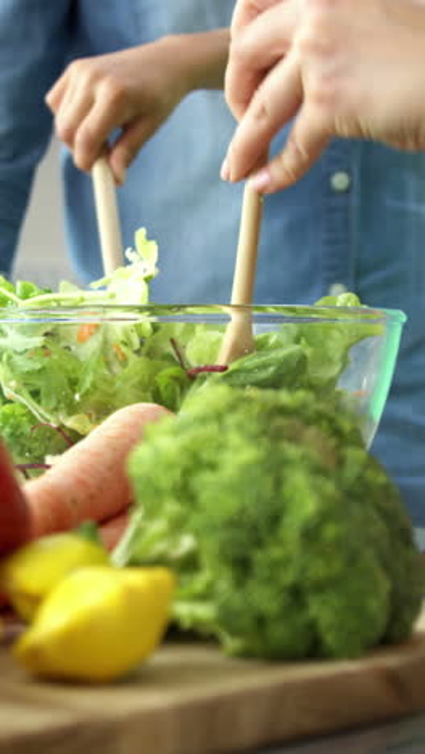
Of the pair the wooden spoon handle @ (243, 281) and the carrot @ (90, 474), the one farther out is the wooden spoon handle.
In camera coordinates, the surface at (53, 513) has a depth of 91.3 cm.
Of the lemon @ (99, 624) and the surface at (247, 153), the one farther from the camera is the surface at (247, 153).
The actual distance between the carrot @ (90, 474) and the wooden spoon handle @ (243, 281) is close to 28.7 cm.
